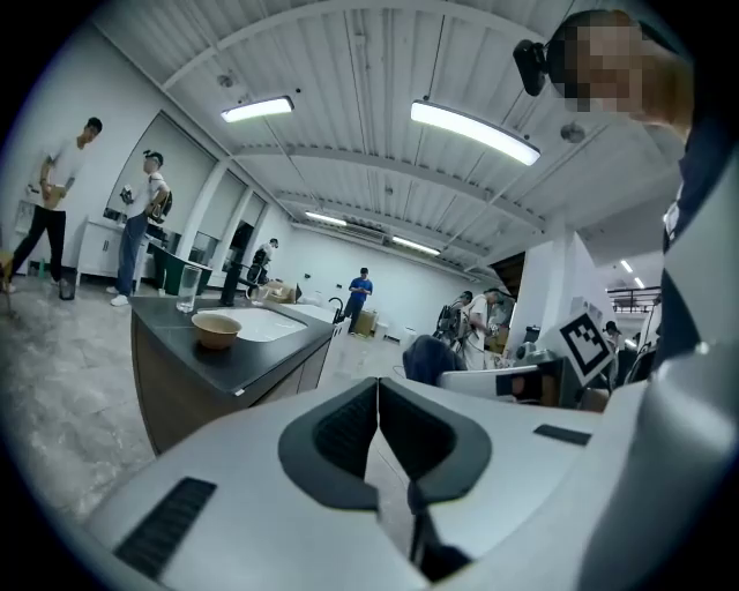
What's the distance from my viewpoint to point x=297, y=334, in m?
Depth: 0.64 metres.
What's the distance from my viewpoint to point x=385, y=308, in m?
Depth: 4.76 metres.
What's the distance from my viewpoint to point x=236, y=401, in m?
Depth: 0.23 metres.
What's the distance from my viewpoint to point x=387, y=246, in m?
Depth: 4.76 metres.
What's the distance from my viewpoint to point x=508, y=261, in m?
Depth: 3.23 metres.
